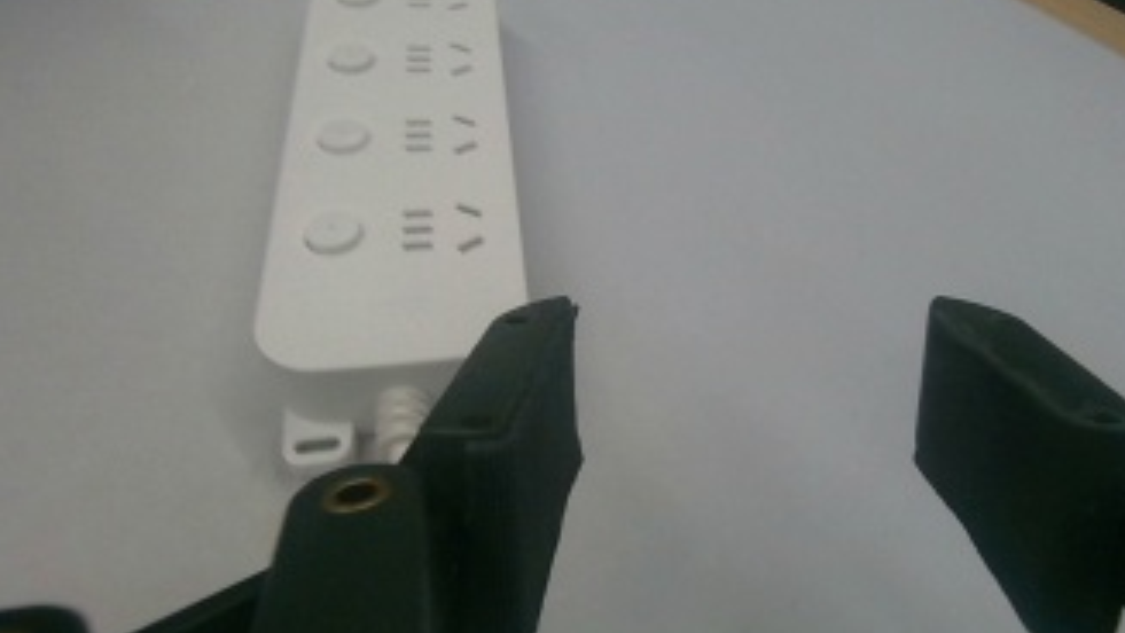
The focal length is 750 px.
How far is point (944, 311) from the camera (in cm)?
9.5
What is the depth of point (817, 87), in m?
0.345
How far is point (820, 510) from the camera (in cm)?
20.8
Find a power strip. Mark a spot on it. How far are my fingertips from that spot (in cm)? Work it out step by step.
Where the fingertips would meet: at (725, 349), depth ≈ 11.2 cm
Power strip: at (397, 259), depth ≈ 20.2 cm
Forward = object depth − fingertip depth = 20.2 − 11.2 = 9.0 cm
Right of the fingertips ≈ -8.1 cm
Down from the fingertips ≈ -1.9 cm
Distance = √(forward² + right² + down²) = √(9.0² + (-8.1)² + (-1.9)²) = 12.3 cm
